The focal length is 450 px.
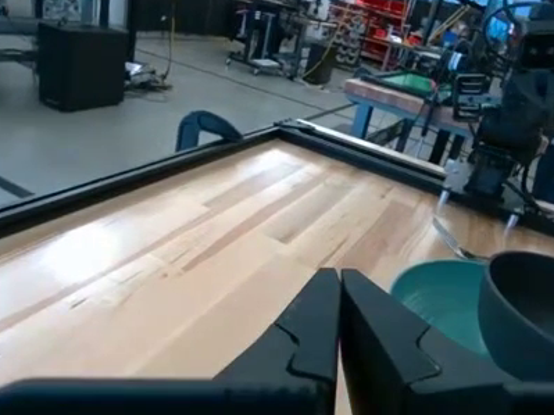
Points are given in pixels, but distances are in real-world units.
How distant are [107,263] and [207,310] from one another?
0.322 ft

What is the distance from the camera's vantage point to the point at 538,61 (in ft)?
1.712

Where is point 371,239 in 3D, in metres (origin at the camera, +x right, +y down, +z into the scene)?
(0.112, 0.038, 0.524)

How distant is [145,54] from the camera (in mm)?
4773

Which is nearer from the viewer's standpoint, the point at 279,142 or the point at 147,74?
the point at 279,142

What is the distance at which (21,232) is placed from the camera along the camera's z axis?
398 millimetres

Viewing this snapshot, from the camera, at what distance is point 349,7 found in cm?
448.9

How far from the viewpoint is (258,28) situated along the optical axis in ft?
16.185

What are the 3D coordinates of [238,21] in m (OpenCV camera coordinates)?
(-0.448, -2.178, 5.320)

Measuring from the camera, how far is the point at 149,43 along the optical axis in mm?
5119

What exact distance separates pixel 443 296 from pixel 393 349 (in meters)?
0.387

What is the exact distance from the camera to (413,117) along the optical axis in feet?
5.477

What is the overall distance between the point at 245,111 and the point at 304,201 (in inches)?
136.83

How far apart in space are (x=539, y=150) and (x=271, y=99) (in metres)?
3.967

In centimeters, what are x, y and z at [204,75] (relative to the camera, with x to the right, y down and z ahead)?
(-75.2, -138.7, 480.4)

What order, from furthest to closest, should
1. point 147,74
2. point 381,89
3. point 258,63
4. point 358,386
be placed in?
point 258,63
point 147,74
point 381,89
point 358,386

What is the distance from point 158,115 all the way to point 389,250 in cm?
327.1

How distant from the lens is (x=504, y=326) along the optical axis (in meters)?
0.304

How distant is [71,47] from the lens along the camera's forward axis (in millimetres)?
3033

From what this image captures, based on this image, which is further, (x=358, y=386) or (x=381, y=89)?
(x=381, y=89)

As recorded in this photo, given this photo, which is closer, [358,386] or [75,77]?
[358,386]

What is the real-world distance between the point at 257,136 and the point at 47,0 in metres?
3.704

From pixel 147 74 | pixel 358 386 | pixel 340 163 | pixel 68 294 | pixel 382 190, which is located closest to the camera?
pixel 358 386
